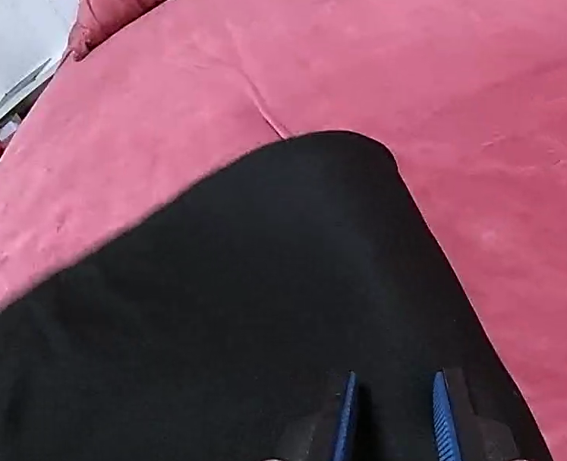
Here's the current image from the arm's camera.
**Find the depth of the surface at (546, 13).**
33 centimeters

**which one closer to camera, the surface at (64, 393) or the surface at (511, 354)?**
the surface at (511, 354)

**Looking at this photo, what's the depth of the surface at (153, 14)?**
101 centimeters

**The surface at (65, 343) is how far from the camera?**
22 centimeters

